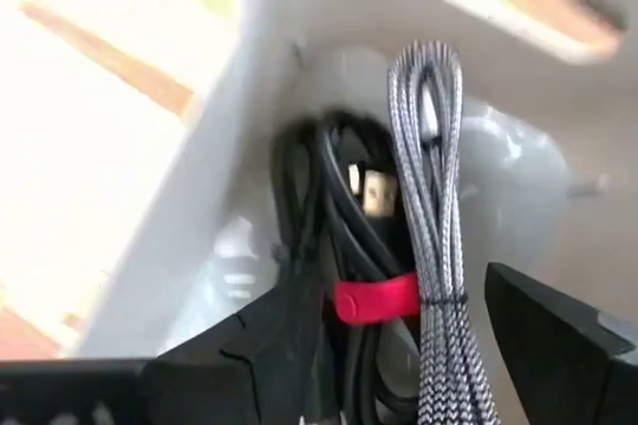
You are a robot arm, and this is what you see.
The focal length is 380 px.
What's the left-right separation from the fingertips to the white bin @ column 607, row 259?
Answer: 8.9 cm to the right.
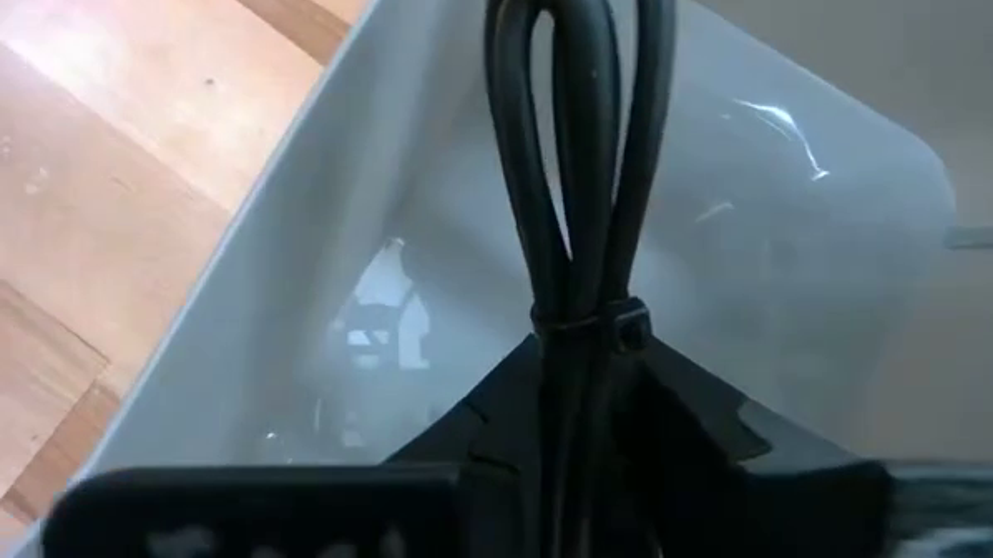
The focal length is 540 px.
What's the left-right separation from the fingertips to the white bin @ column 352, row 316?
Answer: 5.6 cm to the left.
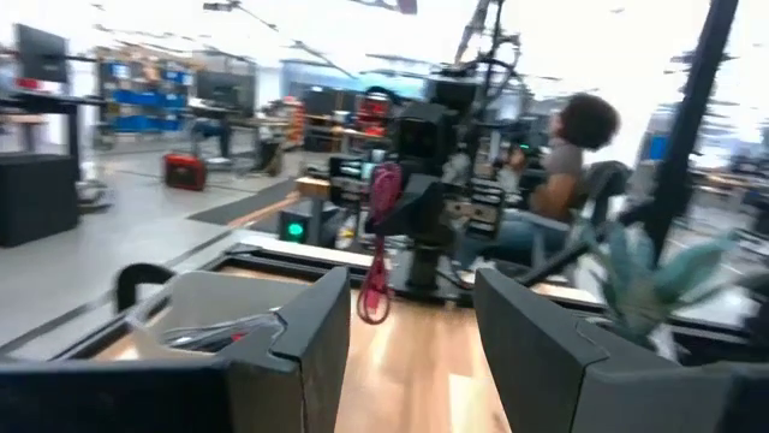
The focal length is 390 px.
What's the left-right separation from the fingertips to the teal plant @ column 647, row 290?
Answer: 28.3 cm to the right.
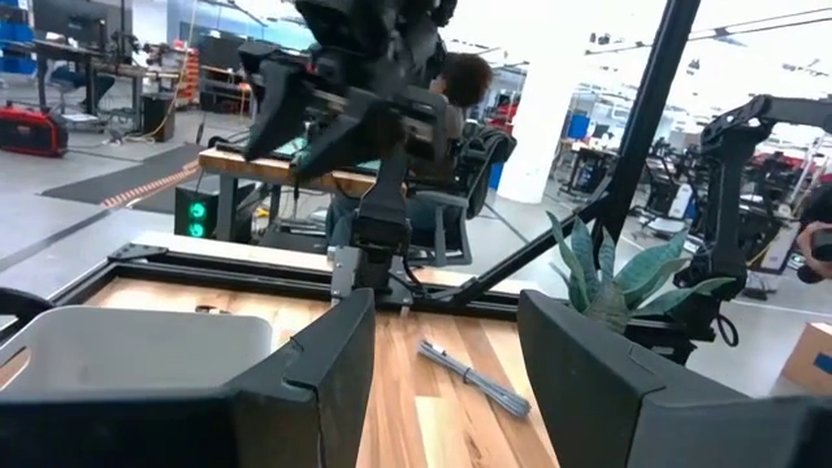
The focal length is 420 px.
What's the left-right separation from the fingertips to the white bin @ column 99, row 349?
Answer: 30.6 cm to the left.
